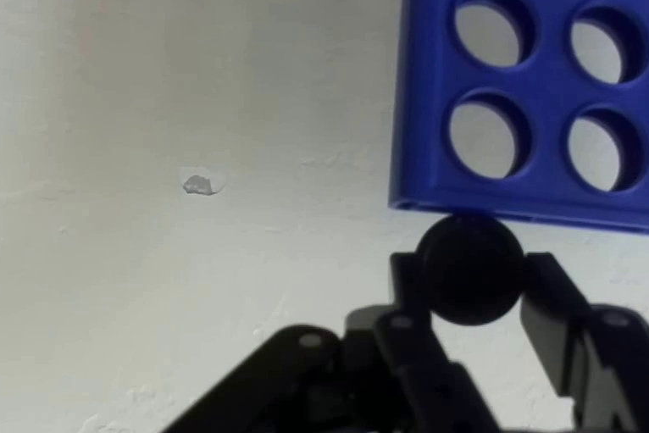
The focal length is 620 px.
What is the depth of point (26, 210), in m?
0.252
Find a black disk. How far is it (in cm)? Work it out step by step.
Position in the image: (471, 269)
Opposite edges: (462, 213), (484, 324)
Span in the image = √((484 − 462)² + (324 − 213)²) = 113 px
Physical span ≈ 3.0 cm
Depth = focal length × physical span ÷ span in the image = 620 × 3.0 ÷ 113 = 16.5 cm
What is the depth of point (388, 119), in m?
0.292
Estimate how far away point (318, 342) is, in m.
0.116
